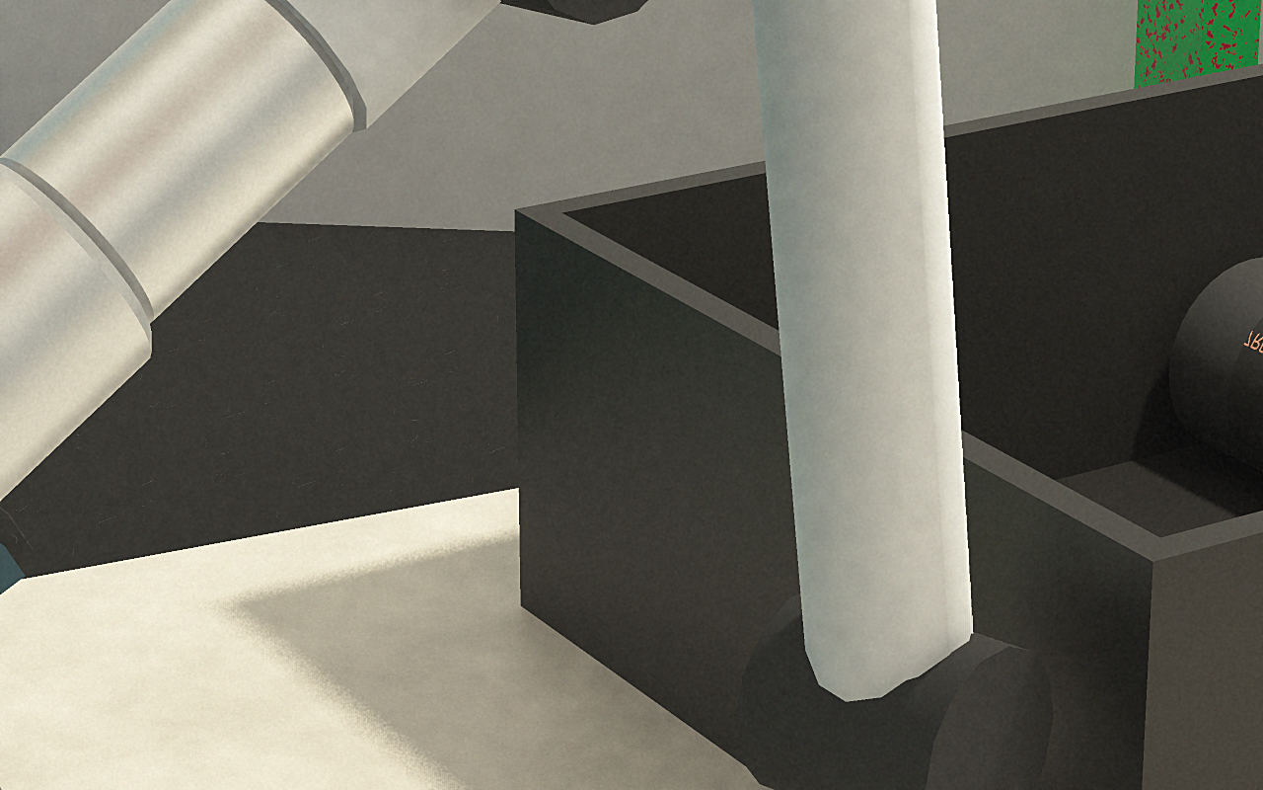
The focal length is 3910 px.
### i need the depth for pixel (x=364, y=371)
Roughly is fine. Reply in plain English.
3.8 m from the camera.

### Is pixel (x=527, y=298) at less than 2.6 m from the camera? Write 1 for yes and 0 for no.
1

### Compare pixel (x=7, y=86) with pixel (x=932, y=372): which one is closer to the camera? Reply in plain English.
Pixel (x=932, y=372).

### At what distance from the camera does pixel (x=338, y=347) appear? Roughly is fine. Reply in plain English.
I'd say 3.8 m.

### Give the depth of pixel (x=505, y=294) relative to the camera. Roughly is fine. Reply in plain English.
Approximately 4.0 m.

